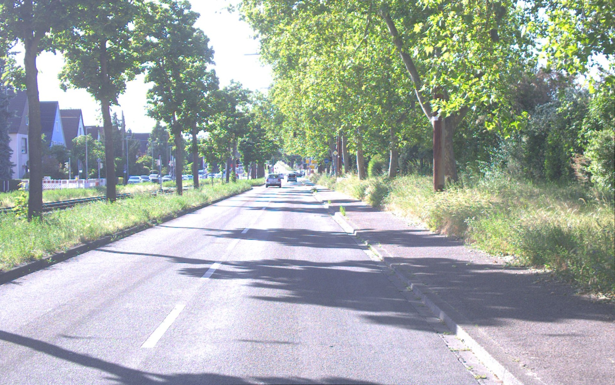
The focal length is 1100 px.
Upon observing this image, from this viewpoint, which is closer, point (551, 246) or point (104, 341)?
point (104, 341)

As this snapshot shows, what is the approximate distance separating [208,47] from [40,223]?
31.6 metres

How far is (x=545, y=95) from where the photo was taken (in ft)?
170

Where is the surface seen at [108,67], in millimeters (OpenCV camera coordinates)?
(-5639, -3437, 31366)

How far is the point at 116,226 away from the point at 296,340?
1539 centimetres

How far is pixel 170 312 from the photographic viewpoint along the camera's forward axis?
11684mm

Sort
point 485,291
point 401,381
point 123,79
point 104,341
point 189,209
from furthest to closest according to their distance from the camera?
point 189,209 > point 123,79 > point 485,291 > point 104,341 > point 401,381

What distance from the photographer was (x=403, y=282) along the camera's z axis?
14733 mm

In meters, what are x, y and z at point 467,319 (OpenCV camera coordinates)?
(1.57, 1.26, 10.63)

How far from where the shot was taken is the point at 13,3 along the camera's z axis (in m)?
23.5

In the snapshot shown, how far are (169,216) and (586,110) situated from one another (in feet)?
55.1

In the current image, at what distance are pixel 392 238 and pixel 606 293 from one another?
11056 millimetres

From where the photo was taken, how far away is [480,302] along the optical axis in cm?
1179

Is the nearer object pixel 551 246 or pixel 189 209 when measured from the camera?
pixel 551 246

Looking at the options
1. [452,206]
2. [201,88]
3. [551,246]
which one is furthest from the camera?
[201,88]

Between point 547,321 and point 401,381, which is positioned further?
point 547,321

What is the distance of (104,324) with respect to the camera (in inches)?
426

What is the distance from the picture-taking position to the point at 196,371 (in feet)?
27.6

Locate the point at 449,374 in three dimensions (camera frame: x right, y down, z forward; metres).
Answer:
(1.08, 1.38, 8.24)

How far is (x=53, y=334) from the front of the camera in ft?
33.7

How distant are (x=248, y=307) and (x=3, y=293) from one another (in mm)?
3533

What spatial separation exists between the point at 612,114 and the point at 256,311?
2887 centimetres

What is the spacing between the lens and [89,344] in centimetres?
961
